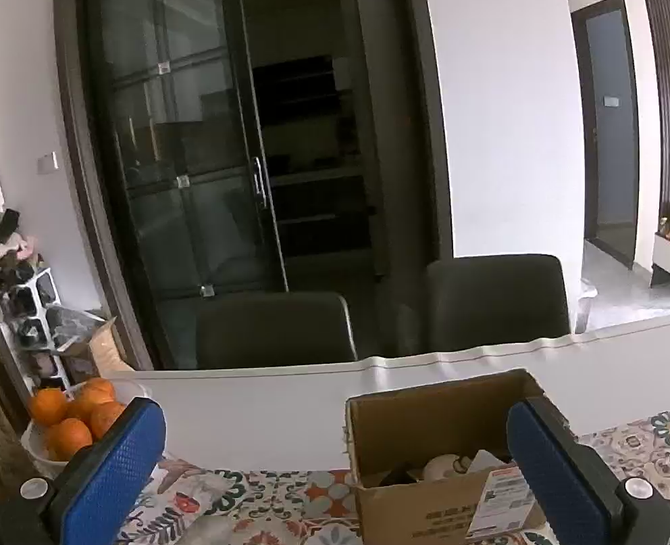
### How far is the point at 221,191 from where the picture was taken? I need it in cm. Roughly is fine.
170 cm.

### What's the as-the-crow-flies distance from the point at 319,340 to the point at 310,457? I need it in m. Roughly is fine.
0.32 m.

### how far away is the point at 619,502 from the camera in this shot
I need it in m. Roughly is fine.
0.06 m.

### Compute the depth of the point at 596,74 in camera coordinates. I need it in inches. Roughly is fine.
118 in.

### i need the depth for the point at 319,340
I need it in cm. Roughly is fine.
89 cm.

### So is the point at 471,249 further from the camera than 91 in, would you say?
No.

